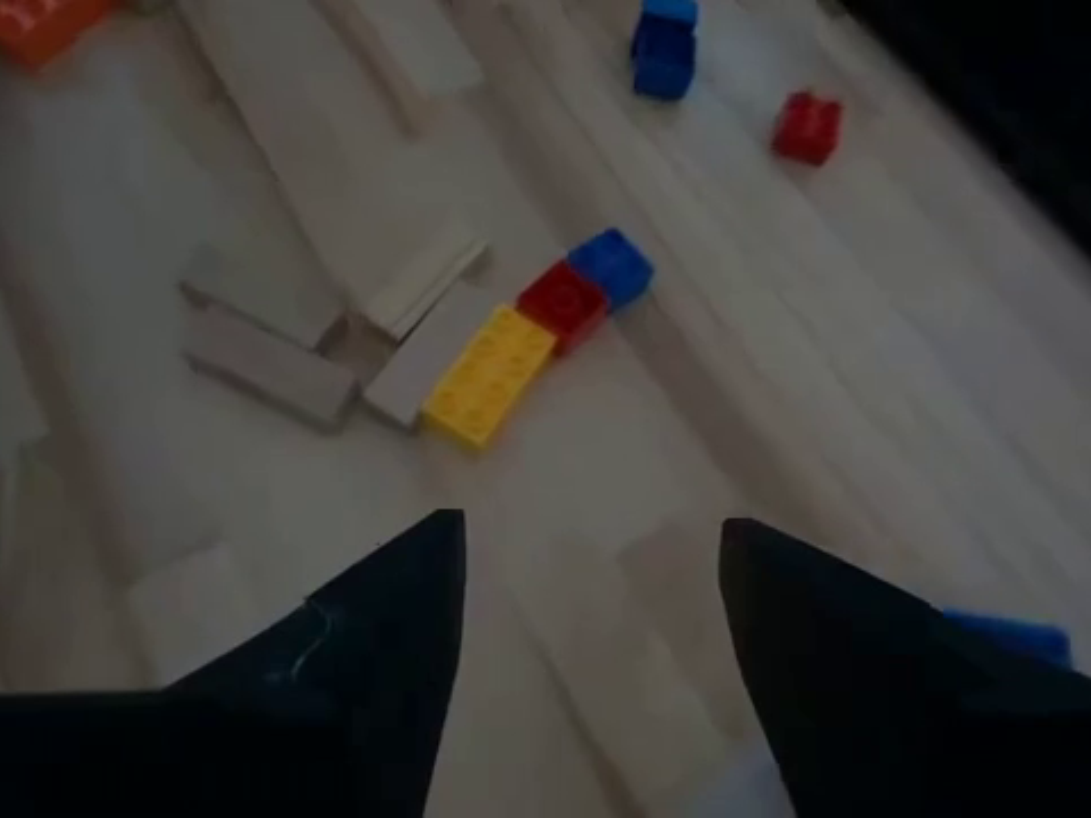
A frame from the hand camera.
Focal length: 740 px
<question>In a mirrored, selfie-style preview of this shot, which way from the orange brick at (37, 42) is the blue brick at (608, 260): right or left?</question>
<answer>left</answer>
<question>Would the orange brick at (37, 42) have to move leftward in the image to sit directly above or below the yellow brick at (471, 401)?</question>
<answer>no</answer>
